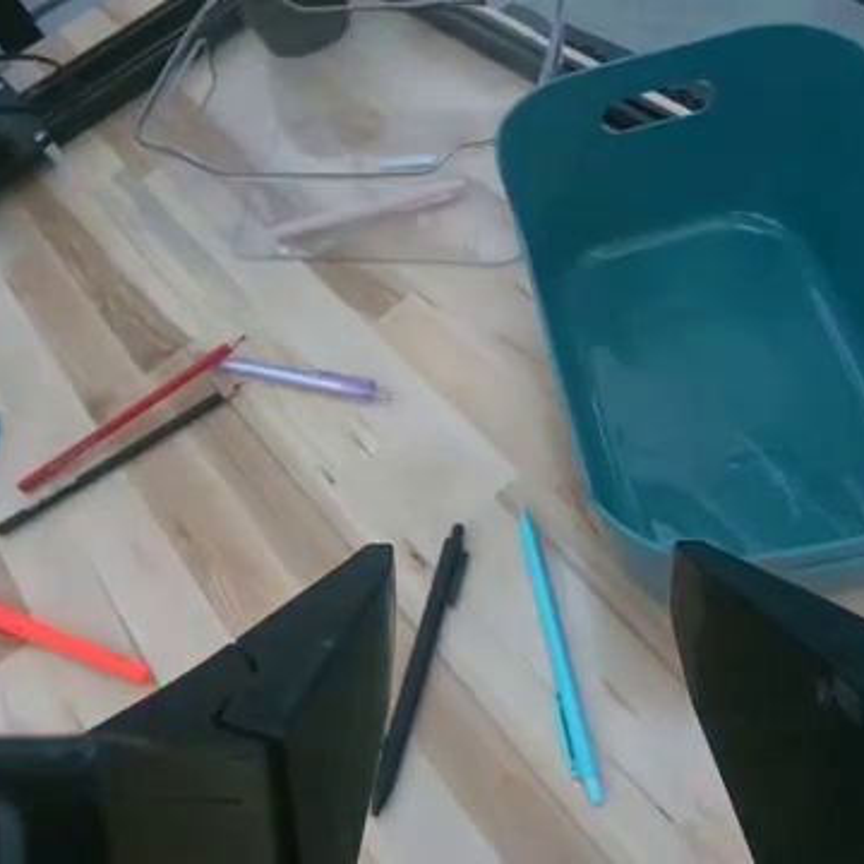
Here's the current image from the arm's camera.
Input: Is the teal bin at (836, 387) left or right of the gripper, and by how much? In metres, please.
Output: 0.190m right.
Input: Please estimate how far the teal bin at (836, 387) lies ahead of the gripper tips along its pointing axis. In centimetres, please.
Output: 29.9cm.
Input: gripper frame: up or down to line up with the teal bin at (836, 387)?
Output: Down.
